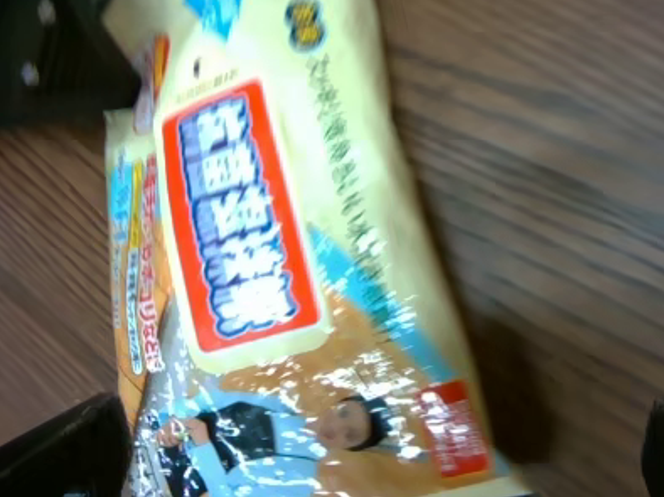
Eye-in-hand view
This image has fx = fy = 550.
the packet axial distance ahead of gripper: 2.6 inches.
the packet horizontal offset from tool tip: Left by 1.1 inches.
